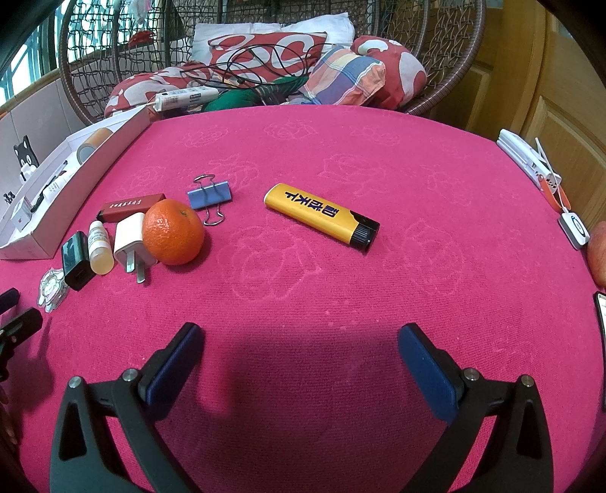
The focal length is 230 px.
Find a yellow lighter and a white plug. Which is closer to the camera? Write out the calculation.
Yellow lighter: at (333, 220), depth ~ 14.2 cm
White plug: at (131, 252), depth ~ 11.7 cm
Depths: 11.7 < 14.2
Answer: white plug
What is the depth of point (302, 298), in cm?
12.5
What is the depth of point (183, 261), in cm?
12.4
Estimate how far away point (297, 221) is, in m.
0.158
